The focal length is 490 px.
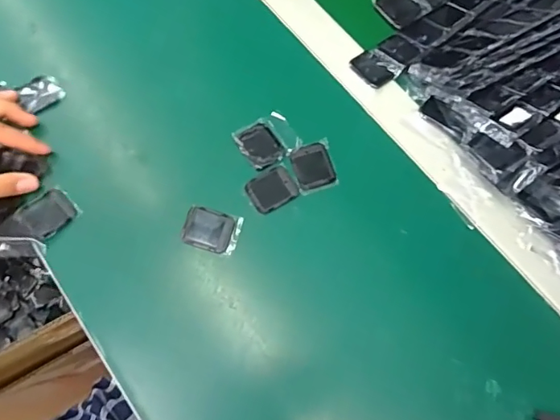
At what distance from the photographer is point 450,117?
434 millimetres

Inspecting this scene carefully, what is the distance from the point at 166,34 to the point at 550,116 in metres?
0.711

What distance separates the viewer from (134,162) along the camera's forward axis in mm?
1049

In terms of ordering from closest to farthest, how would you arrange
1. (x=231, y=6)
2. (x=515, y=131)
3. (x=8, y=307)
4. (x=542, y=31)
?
(x=515, y=131) → (x=542, y=31) → (x=8, y=307) → (x=231, y=6)

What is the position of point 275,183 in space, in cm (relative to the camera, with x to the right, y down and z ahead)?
(-0.4, -2.3, 42.3)

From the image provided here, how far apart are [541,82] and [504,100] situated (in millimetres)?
40

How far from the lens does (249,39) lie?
0.895 metres

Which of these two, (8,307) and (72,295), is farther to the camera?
(72,295)

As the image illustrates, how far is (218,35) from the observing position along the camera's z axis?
2.948ft

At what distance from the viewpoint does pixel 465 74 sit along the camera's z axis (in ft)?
1.364

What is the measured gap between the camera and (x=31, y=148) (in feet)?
1.356

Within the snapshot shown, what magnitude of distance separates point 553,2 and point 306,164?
287mm

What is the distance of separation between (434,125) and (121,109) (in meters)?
0.757

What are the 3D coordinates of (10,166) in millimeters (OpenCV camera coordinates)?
(-228, -37, 409)

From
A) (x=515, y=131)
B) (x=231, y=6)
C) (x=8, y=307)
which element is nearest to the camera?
(x=515, y=131)

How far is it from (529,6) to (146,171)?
0.784 metres

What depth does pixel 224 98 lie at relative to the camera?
974 mm

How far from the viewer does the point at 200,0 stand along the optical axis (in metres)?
0.860

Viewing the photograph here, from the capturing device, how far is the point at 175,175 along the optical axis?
1.025 meters

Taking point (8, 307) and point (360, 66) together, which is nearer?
point (360, 66)

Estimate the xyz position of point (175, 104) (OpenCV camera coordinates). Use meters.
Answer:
(-0.212, -0.214, 0.976)

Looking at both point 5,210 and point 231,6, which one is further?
point 231,6

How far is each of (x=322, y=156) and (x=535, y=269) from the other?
199 mm
